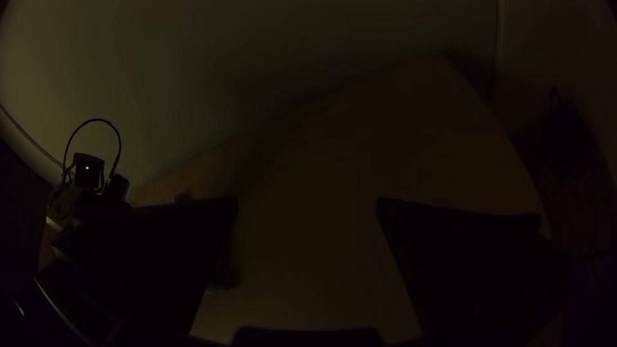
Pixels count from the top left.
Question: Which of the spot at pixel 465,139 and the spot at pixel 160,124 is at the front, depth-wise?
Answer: the spot at pixel 465,139

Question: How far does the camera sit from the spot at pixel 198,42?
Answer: 38.4 cm

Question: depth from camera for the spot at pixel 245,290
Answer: 32.1 cm

